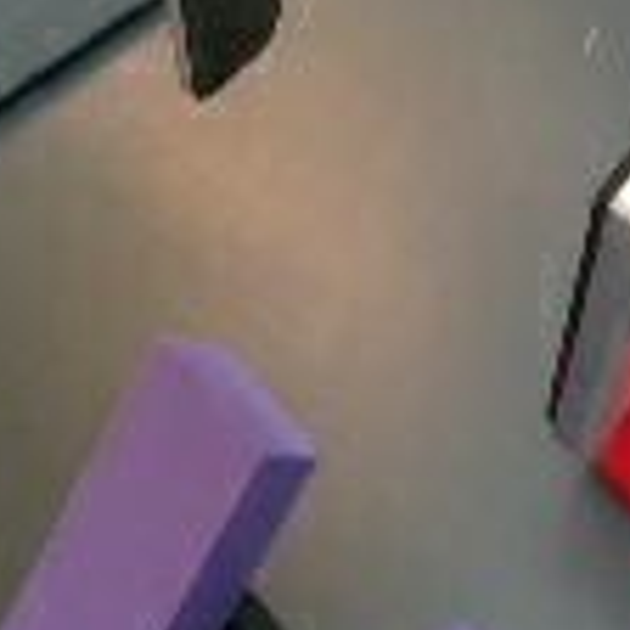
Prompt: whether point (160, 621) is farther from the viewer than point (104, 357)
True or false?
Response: false

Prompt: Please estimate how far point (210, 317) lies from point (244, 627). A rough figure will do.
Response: 116 millimetres or so.

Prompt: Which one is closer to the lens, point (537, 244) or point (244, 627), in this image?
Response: Looks like point (244, 627).

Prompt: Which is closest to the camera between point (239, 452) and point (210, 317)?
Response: Point (239, 452) is closer.

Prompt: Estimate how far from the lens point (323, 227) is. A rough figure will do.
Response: Depth: 320 millimetres.

